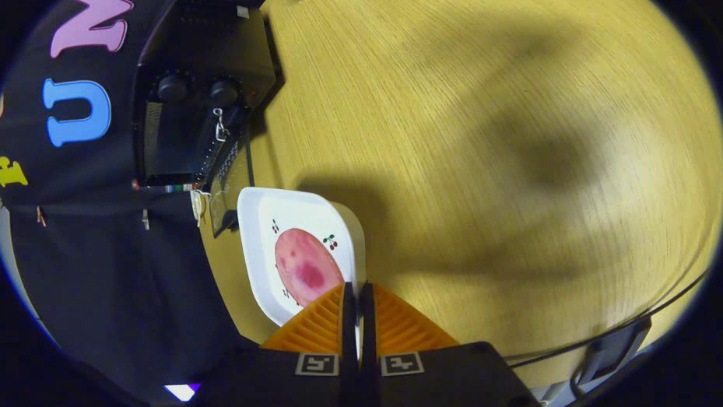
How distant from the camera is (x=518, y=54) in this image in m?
0.130

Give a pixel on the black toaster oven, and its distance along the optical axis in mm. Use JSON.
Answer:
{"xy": [199, 42], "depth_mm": 178}

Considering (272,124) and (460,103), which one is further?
(272,124)

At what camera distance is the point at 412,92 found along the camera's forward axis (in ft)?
0.626

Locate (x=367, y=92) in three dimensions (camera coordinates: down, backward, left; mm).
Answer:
(-119, -215, -6)

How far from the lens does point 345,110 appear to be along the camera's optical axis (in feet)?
0.763

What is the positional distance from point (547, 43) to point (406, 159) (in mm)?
172

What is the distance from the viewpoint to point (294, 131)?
27.5cm

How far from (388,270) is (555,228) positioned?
155 mm

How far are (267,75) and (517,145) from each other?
273 millimetres

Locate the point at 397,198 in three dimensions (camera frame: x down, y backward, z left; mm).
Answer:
(-4, -215, -31)

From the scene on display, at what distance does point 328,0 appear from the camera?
20.6 cm

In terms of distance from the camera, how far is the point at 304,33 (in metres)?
0.236

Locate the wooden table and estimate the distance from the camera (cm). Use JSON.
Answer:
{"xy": [479, 128], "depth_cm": 16.5}

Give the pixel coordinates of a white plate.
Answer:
(261, 221)

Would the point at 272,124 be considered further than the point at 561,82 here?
Yes

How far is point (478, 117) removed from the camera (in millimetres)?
164

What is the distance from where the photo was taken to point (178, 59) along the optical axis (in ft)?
0.522

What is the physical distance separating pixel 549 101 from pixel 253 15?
1.366ft

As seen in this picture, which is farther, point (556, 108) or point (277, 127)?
point (277, 127)
